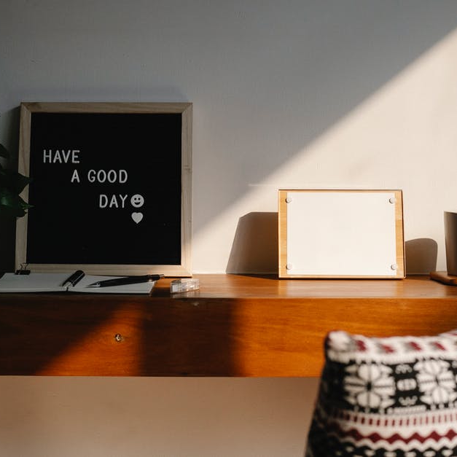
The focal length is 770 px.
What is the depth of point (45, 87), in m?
1.196
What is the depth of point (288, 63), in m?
1.194
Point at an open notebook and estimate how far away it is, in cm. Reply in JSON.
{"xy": [57, 284], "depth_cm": 103.8}
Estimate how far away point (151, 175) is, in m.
1.187
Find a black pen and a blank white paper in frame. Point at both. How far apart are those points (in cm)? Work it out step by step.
Black pen: pixel (126, 280), depth ≈ 107.2 cm
Blank white paper in frame: pixel (340, 234), depth ≈ 115.8 cm
Difference in the image plane ≈ 31.8 cm
Depth difference = 115.8 - 107.2 = 8.6 cm
Total distance = √(difference in the image plane² + depth difference²) = √(31.8² + 8.6²) = 32.9 cm
